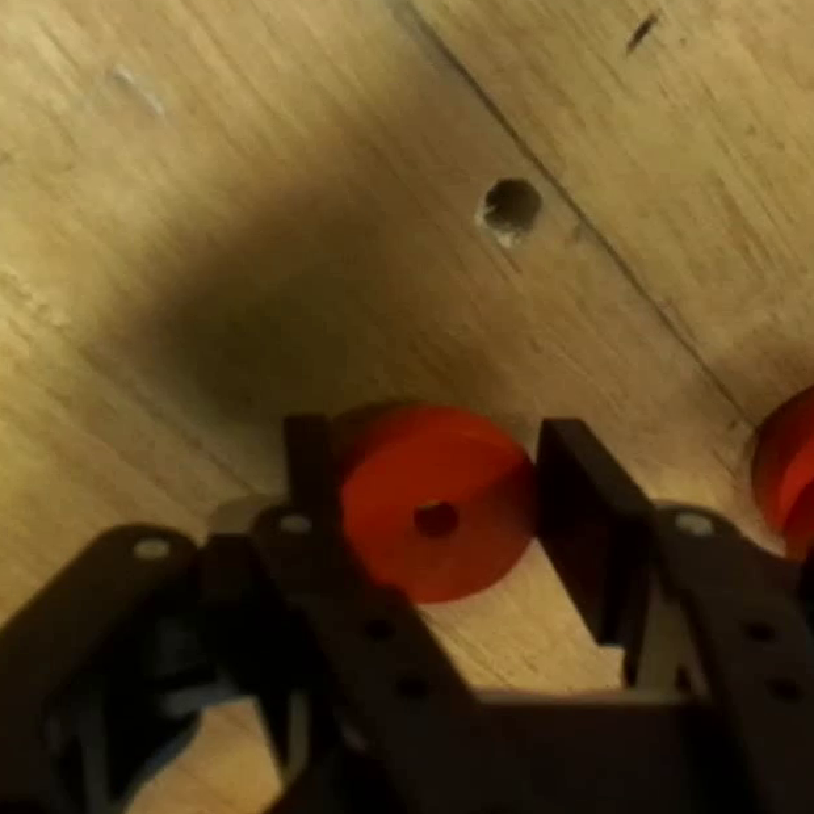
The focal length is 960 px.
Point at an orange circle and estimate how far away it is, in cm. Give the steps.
Position in the image: (437, 481)
Edges: (437, 407), (437, 601)
Apparent span = 601 - 407 = 194 px
True span ≈ 3.5 cm
Depth = focal length · true span / apparent span = 960 · 3.5 / 194 = 17.3 cm
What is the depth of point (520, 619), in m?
0.198
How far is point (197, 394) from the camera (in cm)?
17.5
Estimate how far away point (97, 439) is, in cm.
17.8
